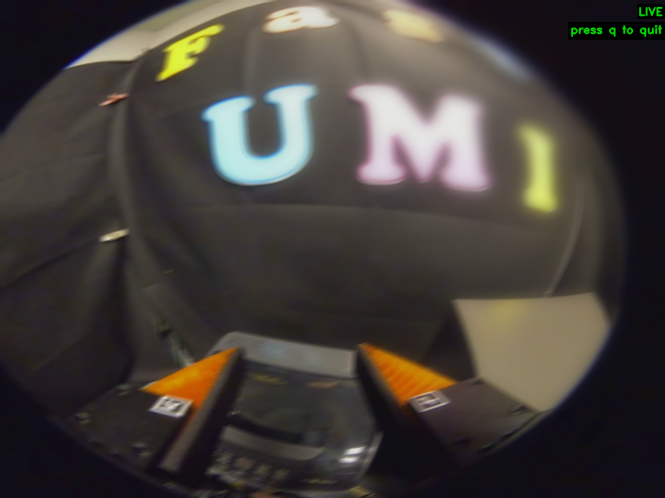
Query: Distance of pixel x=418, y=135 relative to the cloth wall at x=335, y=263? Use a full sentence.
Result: The direct distance between the cloth wall at x=335, y=263 and pixel x=418, y=135 works out to 44.9 centimetres.
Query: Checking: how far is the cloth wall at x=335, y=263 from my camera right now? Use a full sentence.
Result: In camera coordinates, the cloth wall at x=335, y=263 has a depth of 62.2 centimetres.
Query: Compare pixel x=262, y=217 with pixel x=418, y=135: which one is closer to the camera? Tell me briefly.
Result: Depth-wise, of pixel x=262, y=217 and pixel x=418, y=135, the nearer is pixel x=418, y=135.
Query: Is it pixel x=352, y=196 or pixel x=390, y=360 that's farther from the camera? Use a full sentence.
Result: Between pixel x=352, y=196 and pixel x=390, y=360, the more distant from the lens is pixel x=352, y=196.
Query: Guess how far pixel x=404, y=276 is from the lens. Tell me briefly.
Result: Measured from the camera, pixel x=404, y=276 is 61.2 centimetres away.
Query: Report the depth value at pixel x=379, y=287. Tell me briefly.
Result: The image puts pixel x=379, y=287 at a depth of 63.3 centimetres.
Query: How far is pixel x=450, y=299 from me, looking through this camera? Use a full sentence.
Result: The estimated depth of pixel x=450, y=299 from the camera is 61.8 centimetres.
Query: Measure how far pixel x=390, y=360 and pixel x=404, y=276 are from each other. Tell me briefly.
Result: The distance separating pixel x=390, y=360 and pixel x=404, y=276 is roughly 52.4 centimetres.
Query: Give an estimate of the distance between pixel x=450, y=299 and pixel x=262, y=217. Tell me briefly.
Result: Pixel x=450, y=299 and pixel x=262, y=217 sit about 62.1 centimetres from each other.
